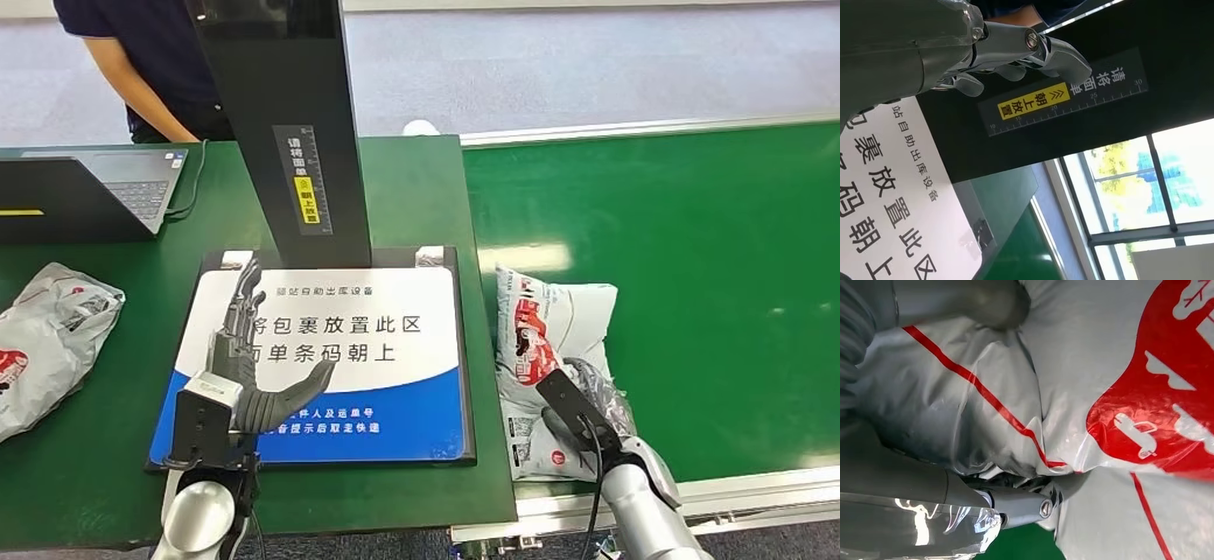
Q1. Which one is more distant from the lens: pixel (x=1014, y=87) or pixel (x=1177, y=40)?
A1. pixel (x=1014, y=87)

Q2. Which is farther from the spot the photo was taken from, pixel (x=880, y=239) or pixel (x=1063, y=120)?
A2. pixel (x=1063, y=120)

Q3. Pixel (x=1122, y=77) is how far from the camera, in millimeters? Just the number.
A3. 279

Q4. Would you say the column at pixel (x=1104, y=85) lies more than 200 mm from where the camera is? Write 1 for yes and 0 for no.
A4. 1

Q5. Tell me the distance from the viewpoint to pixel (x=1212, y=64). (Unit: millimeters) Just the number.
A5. 253

